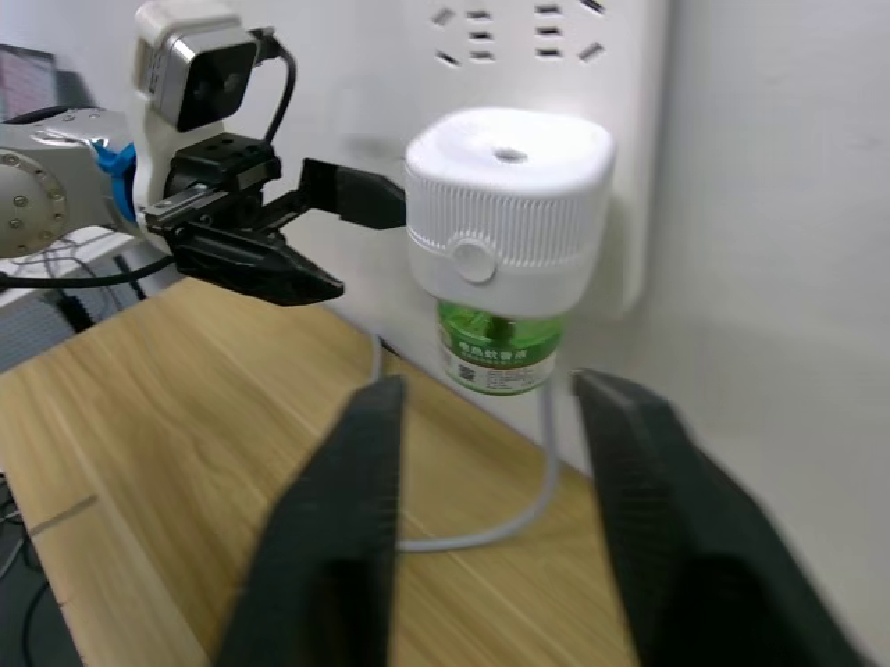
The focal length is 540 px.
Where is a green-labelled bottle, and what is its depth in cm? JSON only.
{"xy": [499, 346], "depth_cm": 20.1}
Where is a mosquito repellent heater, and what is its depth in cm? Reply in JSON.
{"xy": [511, 186], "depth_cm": 15.6}
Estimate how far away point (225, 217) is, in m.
0.249
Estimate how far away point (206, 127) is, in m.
0.249
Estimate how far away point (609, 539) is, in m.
0.081
